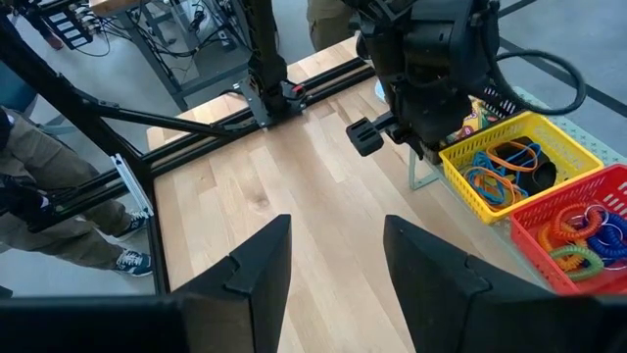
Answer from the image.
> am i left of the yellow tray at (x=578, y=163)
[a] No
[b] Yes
b
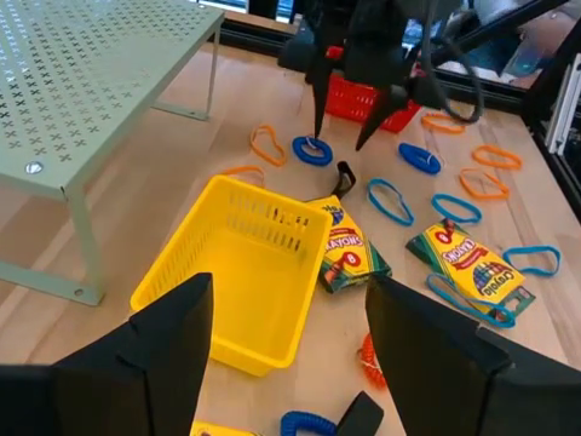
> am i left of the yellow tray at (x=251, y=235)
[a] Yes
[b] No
b
